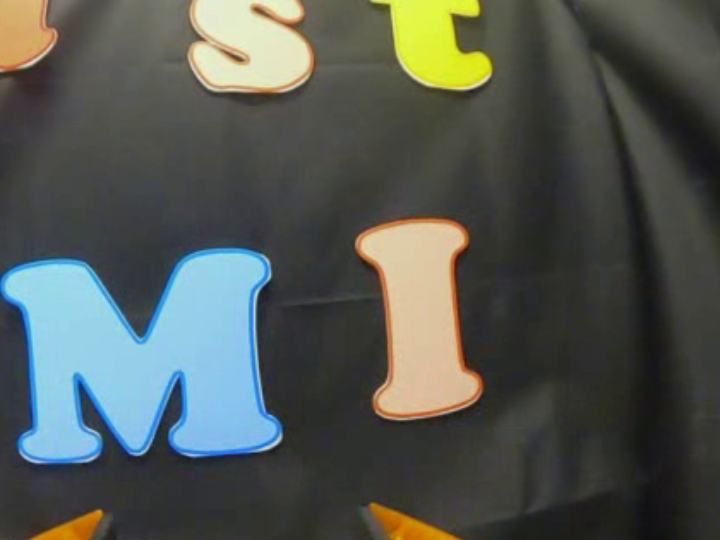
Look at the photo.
The depth of the spot at [107, 50] is 591 mm.
The spot at [633, 357] is at a depth of 685 mm.
From the lens, the spot at [446, 378] is about 663 mm away.
Measured in 3D, the distance from the spot at [633, 357] to the spot at [258, 138] is 594 mm.
The real-world distance between the spot at [436, 306] and the spot at [446, 378] is approximately 101 mm.
In this image, the depth of the spot at [258, 138] is roughly 636 mm.
